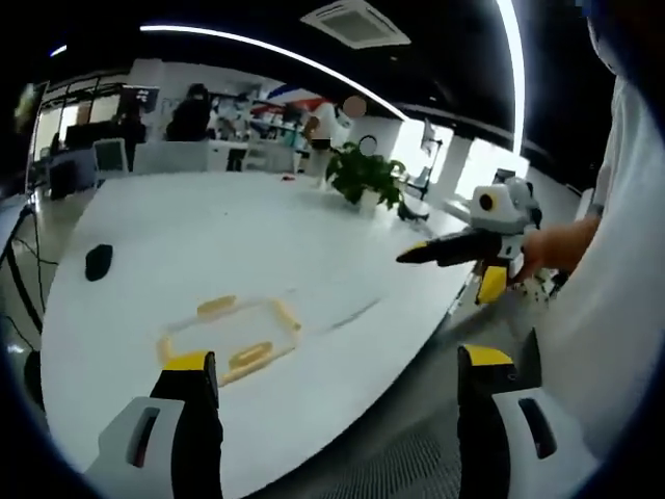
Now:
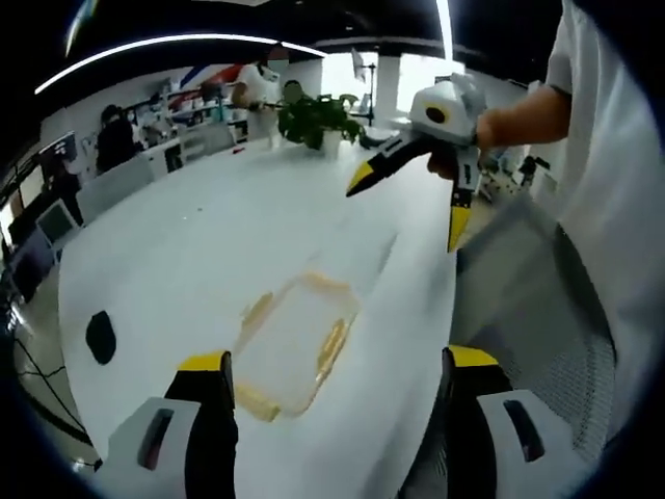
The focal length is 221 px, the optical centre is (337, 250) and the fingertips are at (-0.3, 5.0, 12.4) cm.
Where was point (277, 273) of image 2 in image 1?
[251, 289]
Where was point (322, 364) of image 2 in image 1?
[233, 367]
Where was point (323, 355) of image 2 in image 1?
[236, 360]
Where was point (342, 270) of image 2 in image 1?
[305, 311]
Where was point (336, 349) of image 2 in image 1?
[252, 365]
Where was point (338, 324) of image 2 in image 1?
[264, 345]
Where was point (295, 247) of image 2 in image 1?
[280, 277]
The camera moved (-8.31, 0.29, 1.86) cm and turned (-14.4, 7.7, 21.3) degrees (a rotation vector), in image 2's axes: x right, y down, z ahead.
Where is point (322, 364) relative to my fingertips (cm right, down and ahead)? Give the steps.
Match in image 1: (233, 367)
Lens distortion: too large to triangulate
Depth by eye ≈ 20.1 cm
Right of the camera ≈ -1.5 cm
Down from the camera ≈ 11.4 cm
From the fingertips = (right, down, depth) - fingertips = (-1.5, 11.4, 20.1) - (-0.3, 5.0, 12.4) = (-1.2, 6.4, 7.7) cm
Between the fingers? no
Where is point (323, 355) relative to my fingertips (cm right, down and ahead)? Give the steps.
Match in image 1: (236, 360)
Lens distortion: too large to triangulate
Depth by eye ≈ 20.0 cm
Right of the camera ≈ -1.4 cm
Down from the camera ≈ 10.2 cm
From the fingertips = (right, down, depth) - fingertips = (-1.4, 10.2, 20.0) - (-0.3, 5.0, 12.4) = (-1.1, 5.2, 7.6) cm
Between the fingers? no
